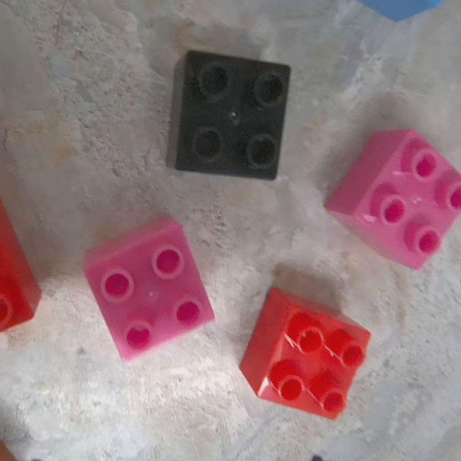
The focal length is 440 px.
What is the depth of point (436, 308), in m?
0.17
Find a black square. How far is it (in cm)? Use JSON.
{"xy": [232, 113], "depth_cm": 13.0}
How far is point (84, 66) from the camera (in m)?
0.13
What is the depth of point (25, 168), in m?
0.14
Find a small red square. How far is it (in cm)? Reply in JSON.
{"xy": [304, 354], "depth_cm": 14.4}
